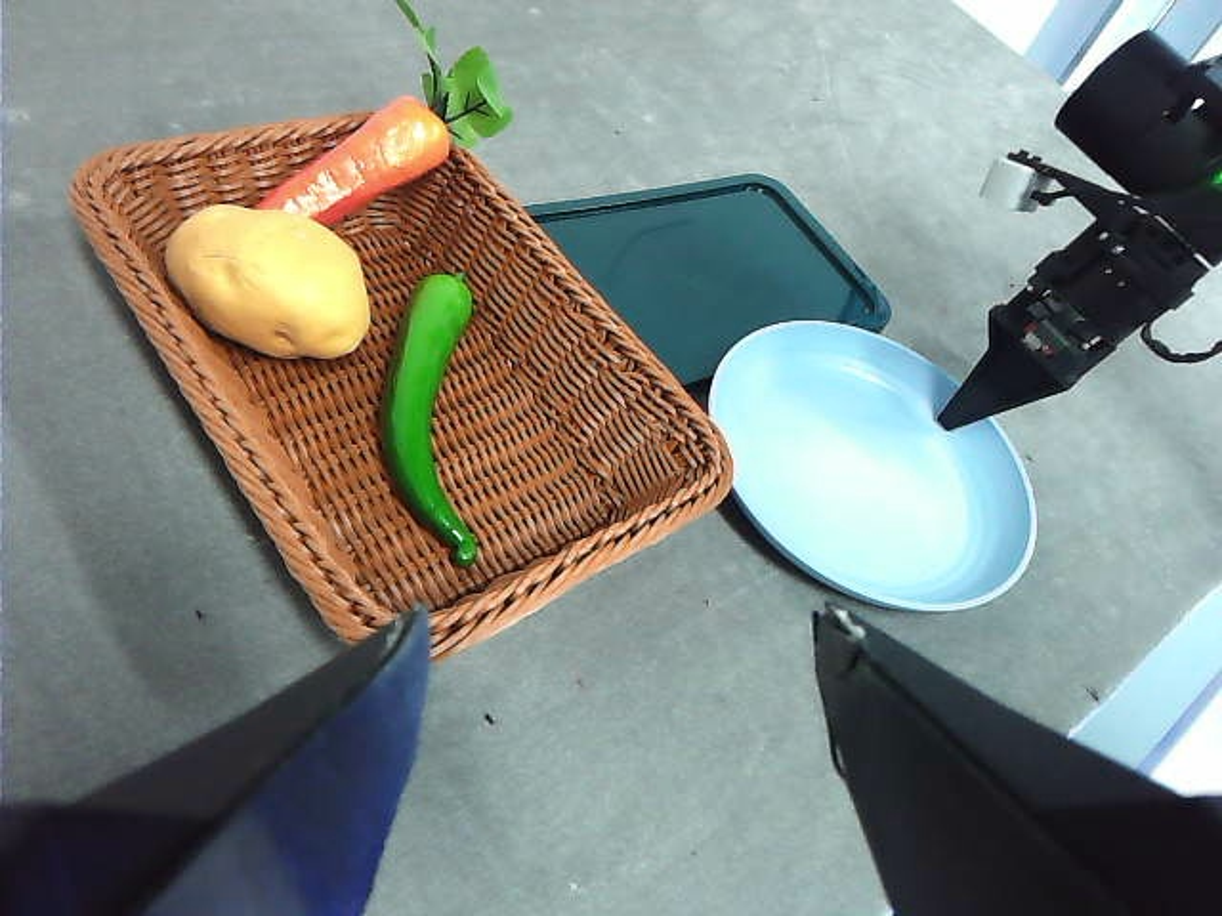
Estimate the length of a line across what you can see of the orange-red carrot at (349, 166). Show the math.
True size ~ 3.2 cm
Endpoints: (336, 145), (371, 199)
Apparent size = sqrt((371 - 336)**2 + (199 - 145)**2) = 64 px
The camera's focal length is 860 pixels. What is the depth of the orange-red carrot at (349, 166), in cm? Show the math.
Depth = focal length * true size / apparent size = 860 * 3.2 / 64 = 43.0 cm
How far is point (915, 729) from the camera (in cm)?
9.7
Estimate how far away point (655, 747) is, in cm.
37.5
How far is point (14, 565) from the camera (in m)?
0.341
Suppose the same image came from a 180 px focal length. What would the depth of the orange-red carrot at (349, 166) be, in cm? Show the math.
Depth = focal length * true size / apparent size = 180 * 3.2 / 64 = 9.0 cm
